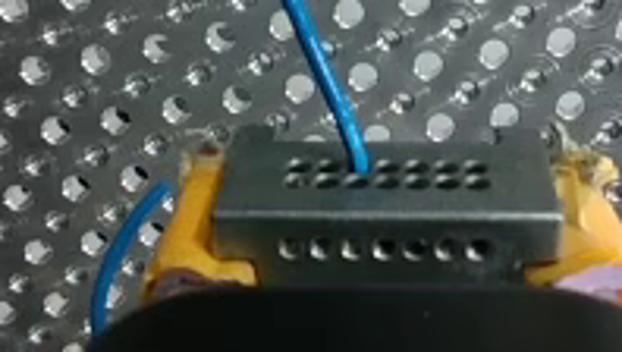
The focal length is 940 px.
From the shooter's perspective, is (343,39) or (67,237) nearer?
(343,39)

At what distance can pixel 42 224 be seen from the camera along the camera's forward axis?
34.7cm

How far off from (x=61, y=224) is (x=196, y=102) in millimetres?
70

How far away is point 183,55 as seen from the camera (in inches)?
12.59

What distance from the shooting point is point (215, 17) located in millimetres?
314

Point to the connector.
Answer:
[381, 205]

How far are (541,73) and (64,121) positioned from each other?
0.163 metres

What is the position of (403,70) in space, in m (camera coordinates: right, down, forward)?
(0.031, -0.035, 0.310)

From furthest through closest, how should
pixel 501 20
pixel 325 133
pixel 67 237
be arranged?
pixel 67 237 > pixel 325 133 > pixel 501 20

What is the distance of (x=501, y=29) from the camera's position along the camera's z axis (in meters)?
0.300

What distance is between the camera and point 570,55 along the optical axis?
0.984 feet

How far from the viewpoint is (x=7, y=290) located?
14.18 inches

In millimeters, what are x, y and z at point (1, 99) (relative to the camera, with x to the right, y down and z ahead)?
(-104, -26, 331)

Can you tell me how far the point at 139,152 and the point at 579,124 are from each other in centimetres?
15.1

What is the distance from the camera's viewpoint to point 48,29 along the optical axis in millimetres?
320

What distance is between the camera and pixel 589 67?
30.1 cm

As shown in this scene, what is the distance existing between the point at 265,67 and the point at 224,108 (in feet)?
0.066

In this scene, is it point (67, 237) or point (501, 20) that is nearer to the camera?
point (501, 20)
